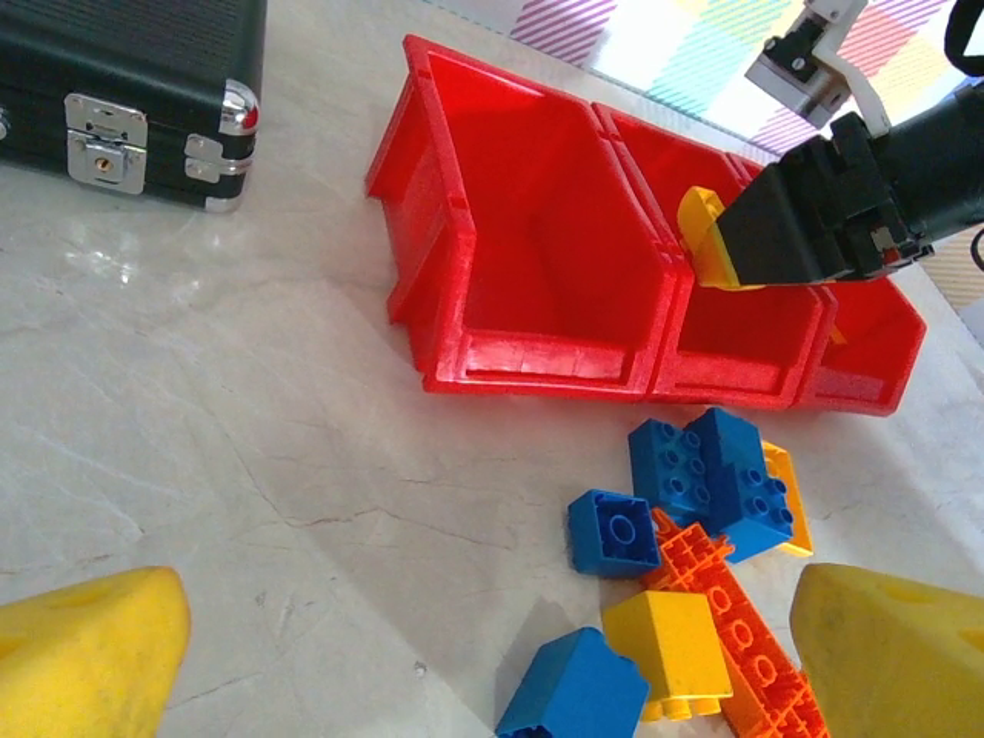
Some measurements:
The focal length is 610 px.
**Is the long orange plate at pixel (x=731, y=608) closest to the left or right edge of the photo?**
right

**If the image is read out row by row starting from the top, is the small blue brick at pixel (x=615, y=531) reached before the yellow cube at pixel (x=669, y=646)?**
yes

